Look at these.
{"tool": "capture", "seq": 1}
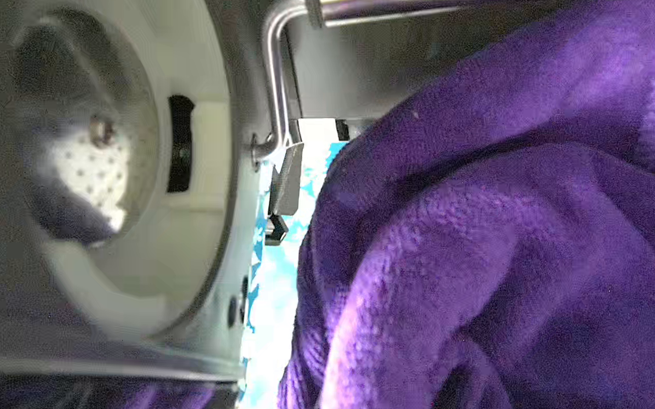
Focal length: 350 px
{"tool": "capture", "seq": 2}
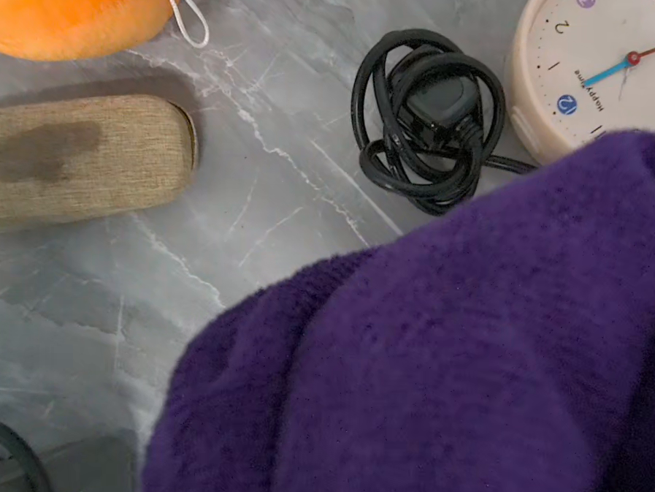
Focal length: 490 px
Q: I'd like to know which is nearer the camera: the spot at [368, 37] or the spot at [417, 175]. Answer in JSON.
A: {"answer": "spot at [417, 175]"}
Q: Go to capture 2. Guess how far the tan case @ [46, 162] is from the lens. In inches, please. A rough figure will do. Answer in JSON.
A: {"answer_in": 11}
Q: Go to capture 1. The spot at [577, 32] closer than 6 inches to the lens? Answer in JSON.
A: {"answer": true}
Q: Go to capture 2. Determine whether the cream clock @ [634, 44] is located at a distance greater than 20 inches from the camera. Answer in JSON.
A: {"answer": false}
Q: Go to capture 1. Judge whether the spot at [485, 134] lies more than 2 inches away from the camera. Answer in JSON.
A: {"answer": true}
